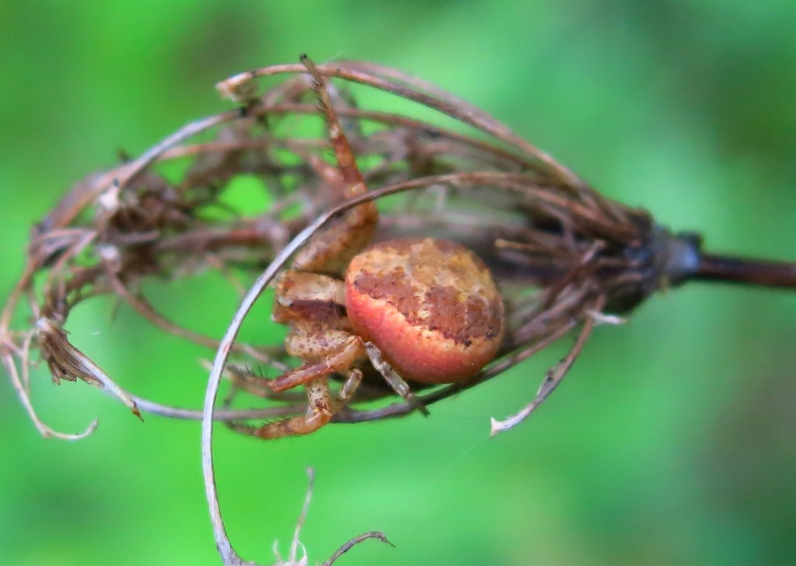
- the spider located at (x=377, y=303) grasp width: 0.3 inches.
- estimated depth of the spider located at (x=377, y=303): 1.5 inches.
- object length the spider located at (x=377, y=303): 0.5 inches.
